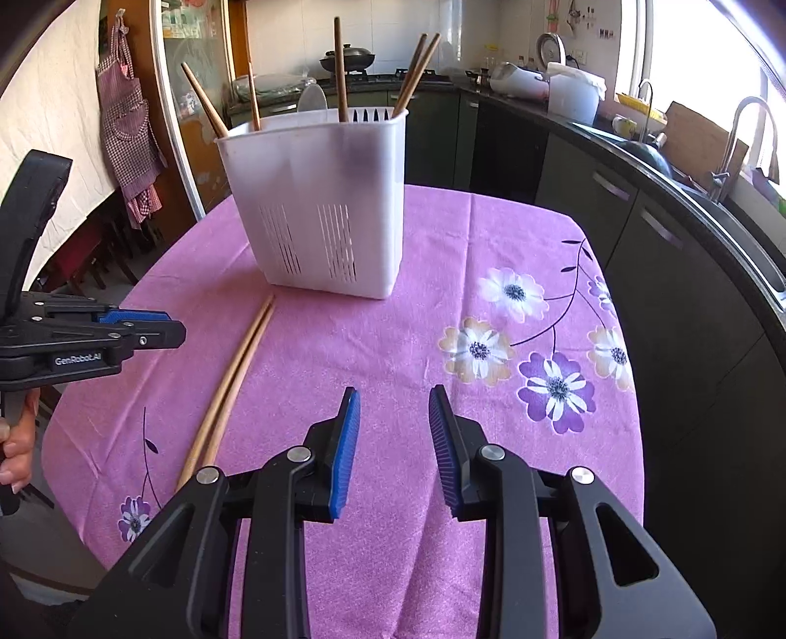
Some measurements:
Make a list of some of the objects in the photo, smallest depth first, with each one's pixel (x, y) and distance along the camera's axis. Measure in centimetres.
1. wooden chopstick: [407, 93], 16.9 cm
2. wooden chopstick: [220, 130], 16.9 cm
3. wooden chopstick: [195, 454], 17.4 cm
4. wooden chopstick: [217, 435], 18.5 cm
5. white plastic bucket: [319, 198], 19.9 cm
6. purple floral tablecloth: [508, 306], 26.5 cm
7. gas stove: [357, 78], 132.9 cm

